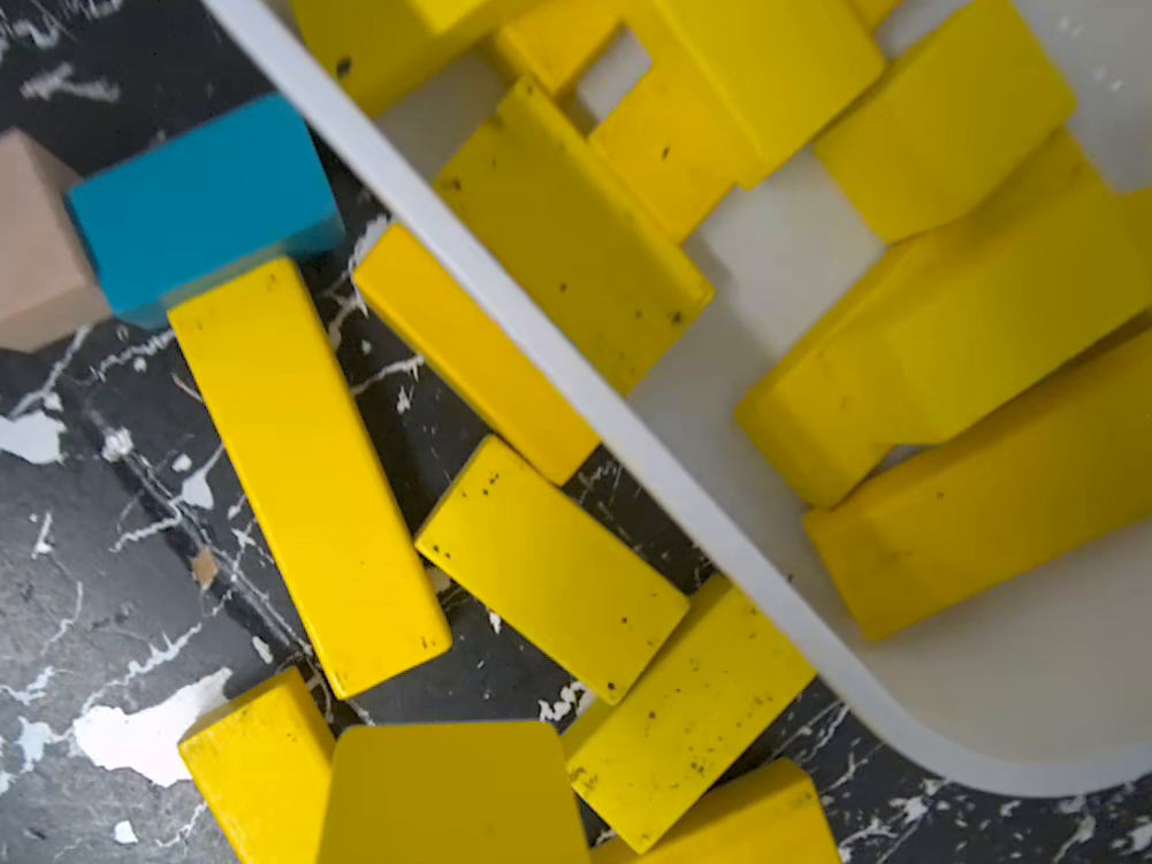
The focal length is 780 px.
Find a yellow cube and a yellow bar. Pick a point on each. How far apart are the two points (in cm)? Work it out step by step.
Yellow cube: at (969, 104), depth ≈ 15.4 cm
Yellow bar: at (248, 329), depth ≈ 16.7 cm
Gap in the image plane ≈ 15.2 cm
Depth gap = 16.7 - 15.4 = 1.3 cm
Total distance = √(gap in the image plane² + depth gap²) = √(15.2² + 1.3²) = 15.3 cm
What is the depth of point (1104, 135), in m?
0.184
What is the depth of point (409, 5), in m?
0.153
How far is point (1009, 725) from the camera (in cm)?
14.9
